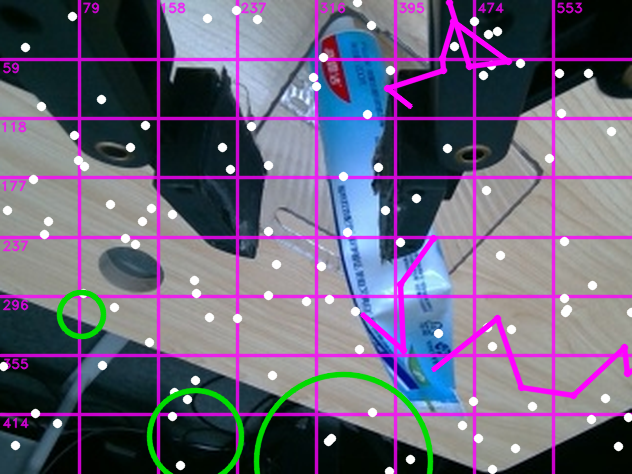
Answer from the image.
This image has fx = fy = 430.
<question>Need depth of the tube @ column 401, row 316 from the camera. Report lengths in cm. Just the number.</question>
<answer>17.5</answer>
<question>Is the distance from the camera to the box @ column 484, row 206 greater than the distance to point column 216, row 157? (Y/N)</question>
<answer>Y</answer>
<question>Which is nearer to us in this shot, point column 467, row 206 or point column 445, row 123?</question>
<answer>point column 445, row 123</answer>
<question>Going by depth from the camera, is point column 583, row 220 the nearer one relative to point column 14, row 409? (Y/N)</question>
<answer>Y</answer>
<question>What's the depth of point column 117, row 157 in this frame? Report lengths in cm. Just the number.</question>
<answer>7.4</answer>
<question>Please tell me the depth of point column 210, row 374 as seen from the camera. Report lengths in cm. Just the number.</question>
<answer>155.0</answer>
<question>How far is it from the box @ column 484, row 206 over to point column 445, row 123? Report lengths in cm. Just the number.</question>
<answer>14.4</answer>
